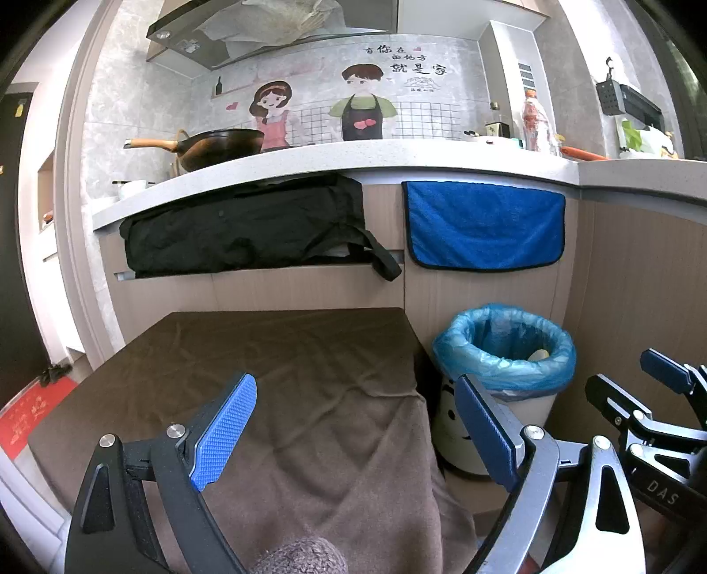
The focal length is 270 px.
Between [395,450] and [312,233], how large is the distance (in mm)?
408

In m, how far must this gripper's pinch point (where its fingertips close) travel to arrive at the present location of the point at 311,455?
0.157

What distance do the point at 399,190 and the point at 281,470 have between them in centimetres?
47.1

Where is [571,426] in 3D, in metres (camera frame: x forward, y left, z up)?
(0.429, -0.506, -0.301)

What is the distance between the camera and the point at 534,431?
0.215ft

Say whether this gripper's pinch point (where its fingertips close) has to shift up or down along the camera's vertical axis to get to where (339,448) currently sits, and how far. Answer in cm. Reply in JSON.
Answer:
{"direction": "down", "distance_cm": 11.2}

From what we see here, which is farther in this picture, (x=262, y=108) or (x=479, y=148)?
(x=262, y=108)

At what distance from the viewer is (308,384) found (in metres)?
0.335

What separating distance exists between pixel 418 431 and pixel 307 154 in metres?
0.467

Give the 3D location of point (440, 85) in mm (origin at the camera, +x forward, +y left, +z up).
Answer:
(804, -346, 853)

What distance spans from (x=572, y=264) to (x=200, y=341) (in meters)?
0.804

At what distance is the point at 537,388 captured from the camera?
30.3 cm

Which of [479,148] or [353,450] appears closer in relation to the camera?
[353,450]

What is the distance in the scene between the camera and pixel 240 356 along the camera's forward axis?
0.405 m

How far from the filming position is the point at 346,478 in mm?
201

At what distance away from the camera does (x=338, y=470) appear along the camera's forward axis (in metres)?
0.211

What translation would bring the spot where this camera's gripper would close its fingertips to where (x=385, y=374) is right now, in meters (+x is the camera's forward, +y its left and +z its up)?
(0.216, -0.041, -0.066)

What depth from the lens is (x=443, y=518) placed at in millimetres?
190

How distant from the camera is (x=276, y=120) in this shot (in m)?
0.926

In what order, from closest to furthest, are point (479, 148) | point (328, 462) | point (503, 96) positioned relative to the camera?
point (328, 462)
point (479, 148)
point (503, 96)

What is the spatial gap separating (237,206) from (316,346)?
33.1 centimetres

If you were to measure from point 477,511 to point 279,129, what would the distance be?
134.8 cm

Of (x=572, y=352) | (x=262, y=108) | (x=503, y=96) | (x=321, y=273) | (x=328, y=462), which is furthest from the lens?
(x=262, y=108)

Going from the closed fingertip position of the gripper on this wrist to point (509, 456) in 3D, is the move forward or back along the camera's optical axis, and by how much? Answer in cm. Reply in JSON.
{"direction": "back", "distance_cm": 7.1}

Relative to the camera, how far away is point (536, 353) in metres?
0.437

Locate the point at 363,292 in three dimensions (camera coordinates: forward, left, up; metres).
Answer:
(0.549, -0.019, 0.011)

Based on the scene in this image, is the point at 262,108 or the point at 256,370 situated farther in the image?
the point at 262,108
